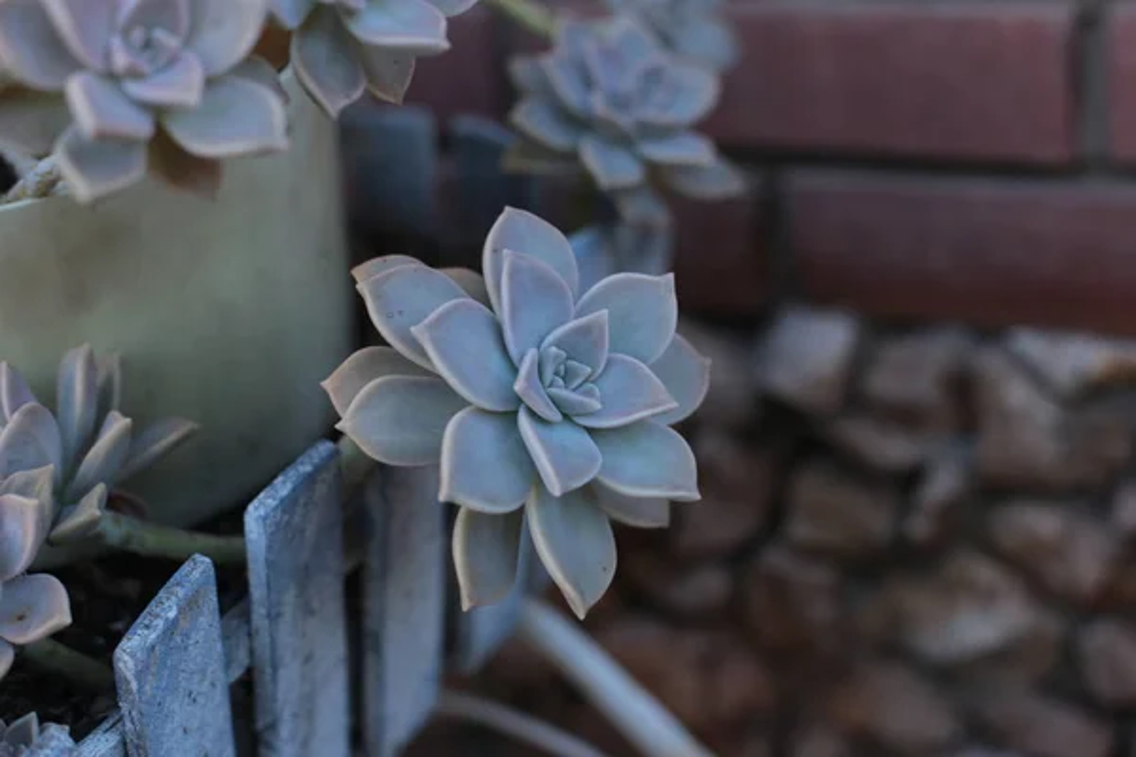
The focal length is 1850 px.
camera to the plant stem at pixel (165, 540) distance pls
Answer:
Somewhere near 49.8 cm.
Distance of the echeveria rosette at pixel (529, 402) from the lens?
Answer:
45.9 cm, roughly.
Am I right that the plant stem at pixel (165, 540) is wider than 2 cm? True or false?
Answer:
false
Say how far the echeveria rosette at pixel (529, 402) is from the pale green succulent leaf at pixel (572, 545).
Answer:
~3.8 cm
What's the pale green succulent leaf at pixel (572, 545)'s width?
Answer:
roughly 1.9 cm
